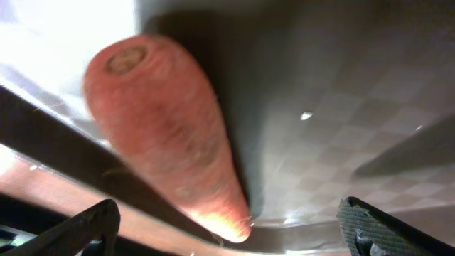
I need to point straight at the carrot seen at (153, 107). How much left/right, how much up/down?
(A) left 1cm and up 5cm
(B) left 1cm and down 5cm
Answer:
(A) left 1cm and up 5cm
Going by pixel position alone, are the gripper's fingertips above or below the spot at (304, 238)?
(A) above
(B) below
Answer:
(A) above
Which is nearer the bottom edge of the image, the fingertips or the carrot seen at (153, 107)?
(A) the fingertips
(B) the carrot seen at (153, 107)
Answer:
(A) the fingertips
